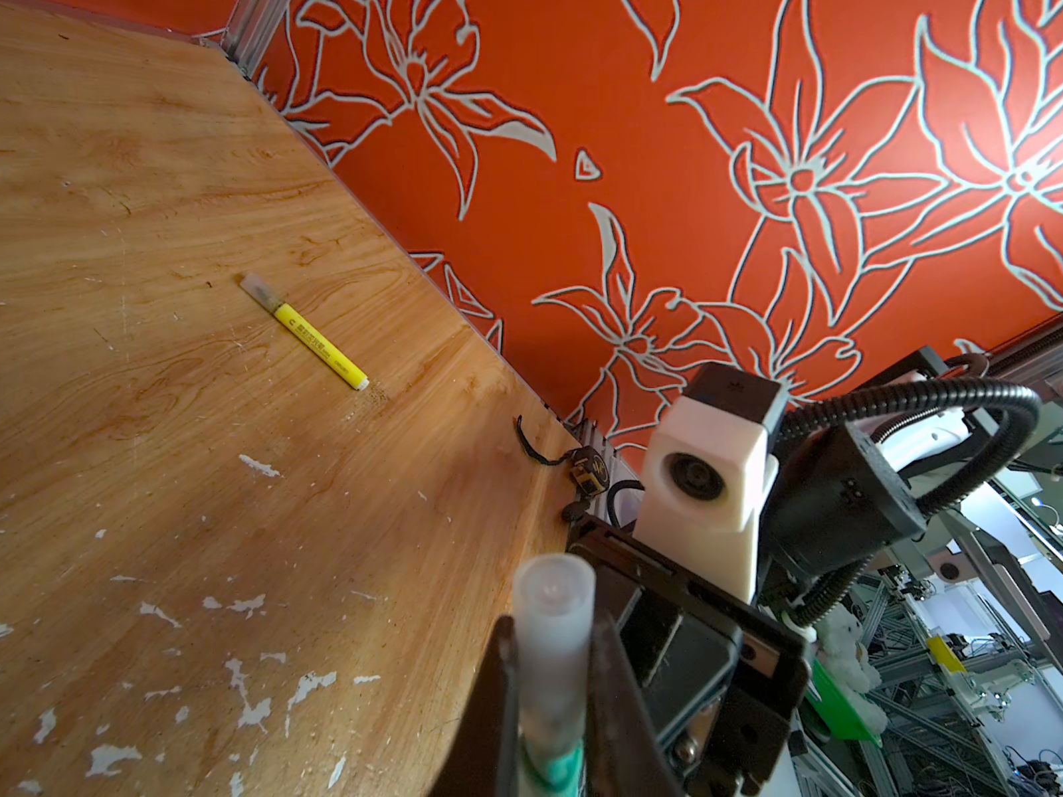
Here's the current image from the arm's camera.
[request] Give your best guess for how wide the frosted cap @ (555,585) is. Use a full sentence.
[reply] The frosted cap @ (555,585) measures 14mm across.
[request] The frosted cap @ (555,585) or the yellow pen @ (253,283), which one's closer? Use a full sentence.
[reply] The yellow pen @ (253,283) and the frosted cap @ (555,585) differ in depth, and the closer of them is the frosted cap.
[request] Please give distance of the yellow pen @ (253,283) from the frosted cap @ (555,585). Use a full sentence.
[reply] The segment joining the yellow pen @ (253,283) and the frosted cap @ (555,585) has a length of 426mm.
